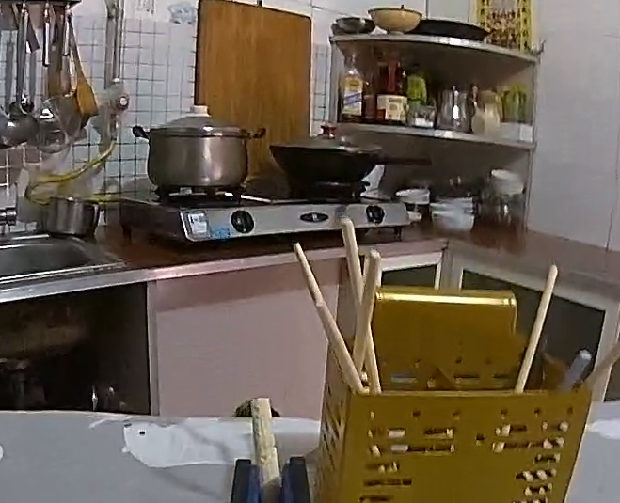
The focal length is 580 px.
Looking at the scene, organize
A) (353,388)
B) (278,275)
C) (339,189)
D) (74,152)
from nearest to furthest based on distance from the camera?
(353,388) < (278,275) < (74,152) < (339,189)

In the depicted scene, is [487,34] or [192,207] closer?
[192,207]

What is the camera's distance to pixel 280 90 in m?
1.867

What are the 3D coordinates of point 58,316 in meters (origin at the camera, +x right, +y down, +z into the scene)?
(-0.485, 0.116, 1.048)

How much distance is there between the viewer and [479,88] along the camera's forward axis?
1983mm

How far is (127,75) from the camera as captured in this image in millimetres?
1547

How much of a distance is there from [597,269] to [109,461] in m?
1.371

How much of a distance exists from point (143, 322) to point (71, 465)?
28.48 inches

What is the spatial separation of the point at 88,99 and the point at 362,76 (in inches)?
39.32

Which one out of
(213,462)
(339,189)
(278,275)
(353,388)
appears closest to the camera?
(353,388)

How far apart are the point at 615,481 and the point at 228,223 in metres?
0.966

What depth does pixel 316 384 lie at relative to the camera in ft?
4.924

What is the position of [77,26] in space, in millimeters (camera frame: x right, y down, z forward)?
(-612, -632, 1414)

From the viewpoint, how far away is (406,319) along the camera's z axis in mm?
360

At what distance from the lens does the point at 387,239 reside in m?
1.531

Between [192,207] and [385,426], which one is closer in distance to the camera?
[385,426]

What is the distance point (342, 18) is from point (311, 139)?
642 mm

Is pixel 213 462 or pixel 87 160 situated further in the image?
pixel 87 160

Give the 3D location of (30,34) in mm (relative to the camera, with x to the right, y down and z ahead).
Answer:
(-696, -583, 1300)

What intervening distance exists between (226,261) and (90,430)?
0.728 metres

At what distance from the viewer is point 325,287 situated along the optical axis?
1.463 metres

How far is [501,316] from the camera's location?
0.371 m

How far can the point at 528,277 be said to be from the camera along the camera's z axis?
1.449 metres
